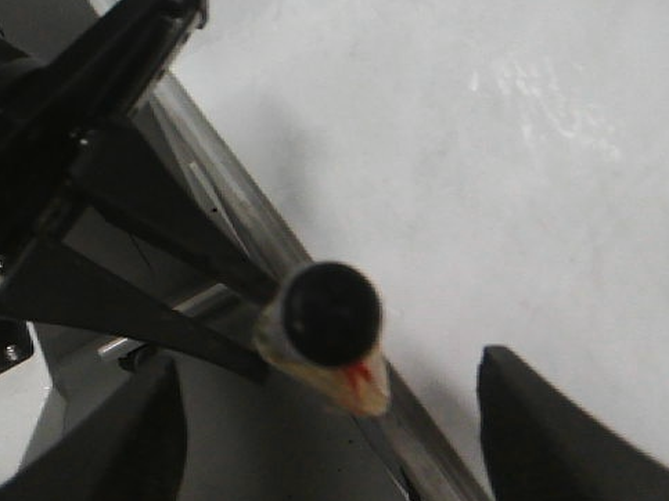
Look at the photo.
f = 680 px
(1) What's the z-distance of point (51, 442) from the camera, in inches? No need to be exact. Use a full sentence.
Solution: Seen from the camera, point (51, 442) lies at a depth of 16 inches.
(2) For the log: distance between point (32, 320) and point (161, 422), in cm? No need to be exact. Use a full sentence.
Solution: The direct distance between point (32, 320) and point (161, 422) works out to 8 centimeters.
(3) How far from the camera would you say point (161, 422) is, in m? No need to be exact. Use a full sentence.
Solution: Looking through the camera, point (161, 422) is about 0.09 meters away.
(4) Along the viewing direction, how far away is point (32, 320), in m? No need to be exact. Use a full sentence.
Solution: In camera coordinates, point (32, 320) has a depth of 0.16 meters.
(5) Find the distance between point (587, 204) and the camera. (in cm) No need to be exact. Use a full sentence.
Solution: The depth of point (587, 204) is 21 centimeters.
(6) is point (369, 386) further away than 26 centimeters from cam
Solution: Nope.
